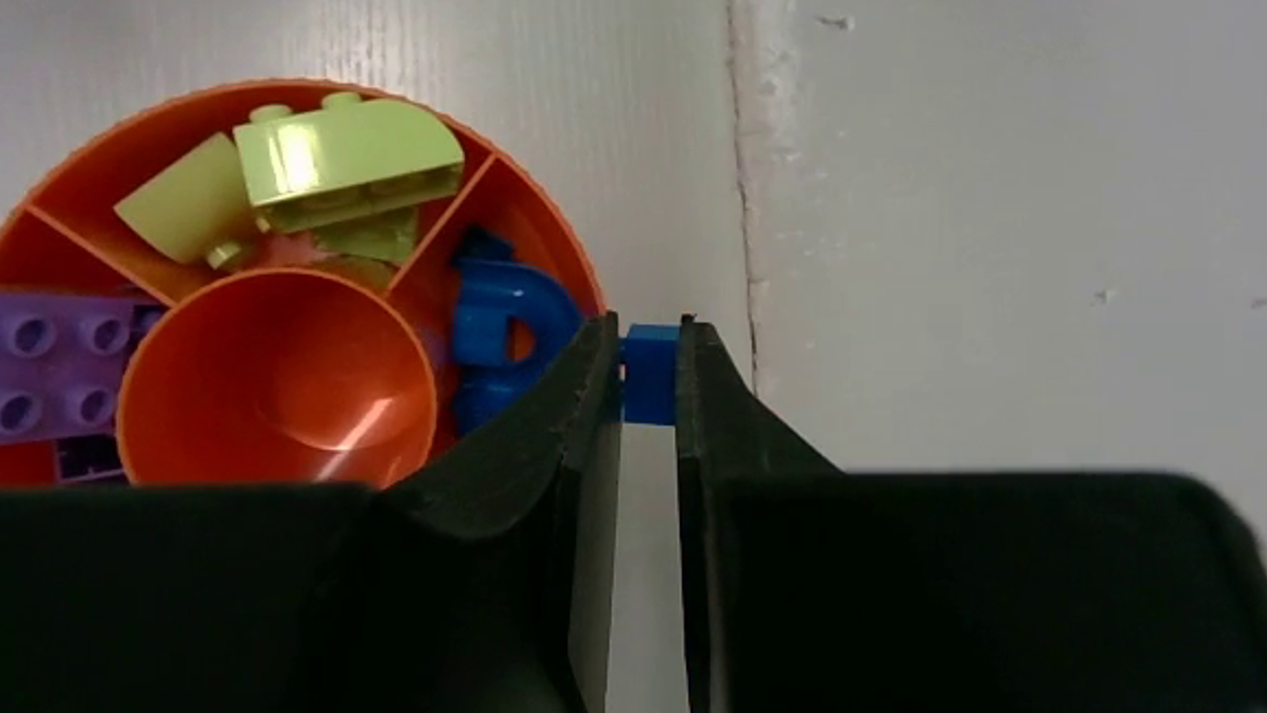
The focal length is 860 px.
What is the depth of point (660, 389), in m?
0.140
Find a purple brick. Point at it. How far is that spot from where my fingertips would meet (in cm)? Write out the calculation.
Where the fingertips would meet: at (650, 342), depth ≈ 14.9 cm
Purple brick: at (55, 349), depth ≈ 18.3 cm
Forward = object depth − fingertip depth = 18.3 − 14.9 = 3.4 cm
Right of the fingertips ≈ -13.0 cm
Down from the fingertips ≈ 0.6 cm
Distance = √(forward² + right² + down²) = √(3.4² + (-13.0)² + 0.6²) = 13.5 cm
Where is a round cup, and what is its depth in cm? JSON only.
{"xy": [279, 376], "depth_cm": 25.4}
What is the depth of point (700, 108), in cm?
31.9
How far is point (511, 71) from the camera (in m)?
0.303
